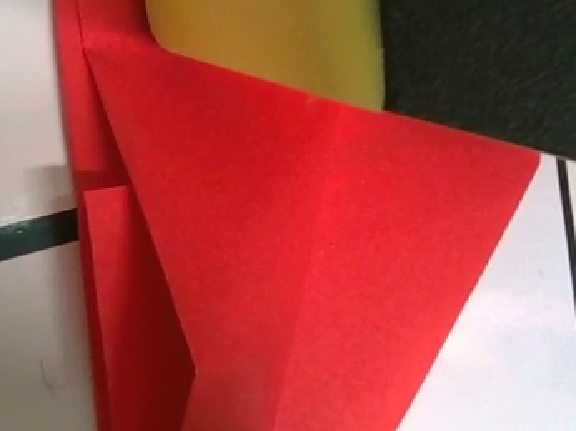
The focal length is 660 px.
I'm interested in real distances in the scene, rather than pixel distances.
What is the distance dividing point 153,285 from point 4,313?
2.0 cm

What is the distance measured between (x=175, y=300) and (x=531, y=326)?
0.09 metres

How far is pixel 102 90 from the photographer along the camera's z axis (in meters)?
0.08

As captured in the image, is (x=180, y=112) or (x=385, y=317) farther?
(x=385, y=317)

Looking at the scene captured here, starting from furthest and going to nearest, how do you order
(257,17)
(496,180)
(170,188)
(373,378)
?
(496,180) > (373,378) > (170,188) > (257,17)

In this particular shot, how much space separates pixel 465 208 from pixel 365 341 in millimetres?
34

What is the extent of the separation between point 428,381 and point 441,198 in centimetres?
3.4

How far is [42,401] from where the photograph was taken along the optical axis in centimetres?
7.9

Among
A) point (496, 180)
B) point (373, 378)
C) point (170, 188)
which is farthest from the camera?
point (496, 180)

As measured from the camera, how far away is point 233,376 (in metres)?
0.09

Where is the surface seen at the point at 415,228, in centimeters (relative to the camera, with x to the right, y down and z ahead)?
(2.2, 0.3, 11.8)

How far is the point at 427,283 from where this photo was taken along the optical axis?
0.393 ft

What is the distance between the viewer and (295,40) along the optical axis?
64 millimetres

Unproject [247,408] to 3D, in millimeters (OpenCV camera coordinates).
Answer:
(-6, 28, 95)

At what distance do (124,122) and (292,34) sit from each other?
31 millimetres

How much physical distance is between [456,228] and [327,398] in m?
0.04

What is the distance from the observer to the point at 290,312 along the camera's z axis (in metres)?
0.10

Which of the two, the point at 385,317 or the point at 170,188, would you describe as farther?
the point at 385,317

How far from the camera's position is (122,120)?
0.09 metres

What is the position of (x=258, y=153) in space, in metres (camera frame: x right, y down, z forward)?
(-0.004, -0.009, 0.097)

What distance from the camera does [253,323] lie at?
96 mm

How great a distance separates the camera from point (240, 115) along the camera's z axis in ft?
0.31

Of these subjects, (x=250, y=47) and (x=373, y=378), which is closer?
(x=250, y=47)
